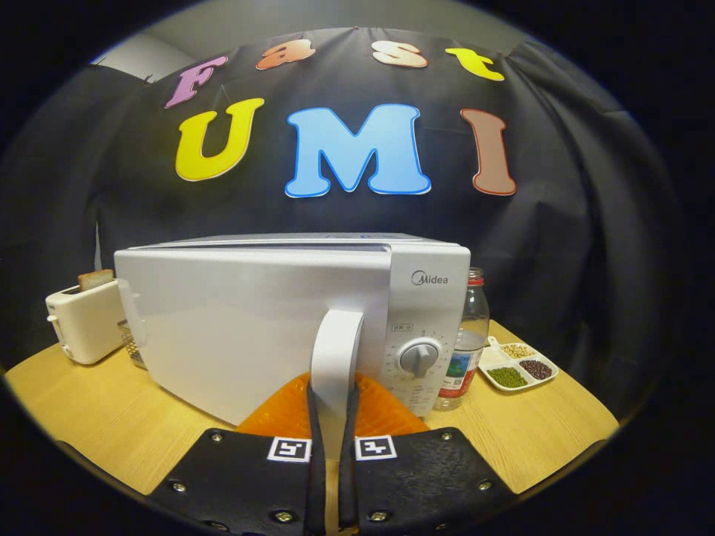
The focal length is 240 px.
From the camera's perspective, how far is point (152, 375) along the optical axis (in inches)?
8.47

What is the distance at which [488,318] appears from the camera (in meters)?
0.248

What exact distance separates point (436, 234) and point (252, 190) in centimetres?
45.5

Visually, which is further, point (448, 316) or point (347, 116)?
point (347, 116)

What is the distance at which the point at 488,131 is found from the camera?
48.1 cm

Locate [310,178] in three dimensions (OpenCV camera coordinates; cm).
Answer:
(-10.3, -23.9, 52.3)

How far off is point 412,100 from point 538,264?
0.588 meters

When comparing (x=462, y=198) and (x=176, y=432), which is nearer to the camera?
(x=176, y=432)

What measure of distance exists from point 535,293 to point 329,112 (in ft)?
2.500

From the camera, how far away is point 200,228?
0.557 m

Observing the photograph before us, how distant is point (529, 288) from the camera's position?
1.768 feet

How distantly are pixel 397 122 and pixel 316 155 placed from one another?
22.1 centimetres

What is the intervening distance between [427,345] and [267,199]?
513mm

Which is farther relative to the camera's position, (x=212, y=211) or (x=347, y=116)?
(x=212, y=211)

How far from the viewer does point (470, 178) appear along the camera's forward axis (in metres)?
0.507

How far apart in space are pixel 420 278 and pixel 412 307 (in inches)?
1.12

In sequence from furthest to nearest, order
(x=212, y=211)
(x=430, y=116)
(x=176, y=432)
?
1. (x=212, y=211)
2. (x=430, y=116)
3. (x=176, y=432)

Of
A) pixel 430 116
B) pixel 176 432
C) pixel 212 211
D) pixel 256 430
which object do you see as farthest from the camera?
pixel 212 211

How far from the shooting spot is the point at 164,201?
1.759ft

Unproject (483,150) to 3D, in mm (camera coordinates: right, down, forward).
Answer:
(329, -342, 492)

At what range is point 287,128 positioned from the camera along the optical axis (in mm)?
505

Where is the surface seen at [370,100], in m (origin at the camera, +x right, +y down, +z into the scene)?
(0.048, -0.494, 0.485)

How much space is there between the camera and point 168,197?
1.755ft
